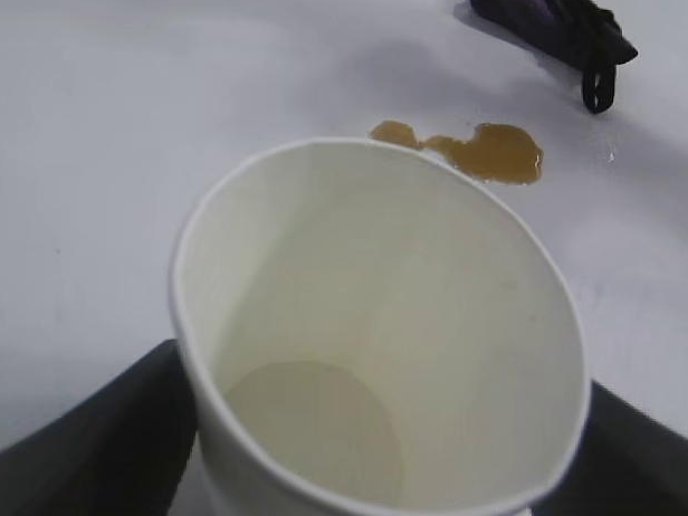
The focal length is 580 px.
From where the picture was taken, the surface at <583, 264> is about 249 millimetres away.
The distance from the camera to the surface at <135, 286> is 191 millimetres.
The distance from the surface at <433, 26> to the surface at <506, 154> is 122 millimetres.
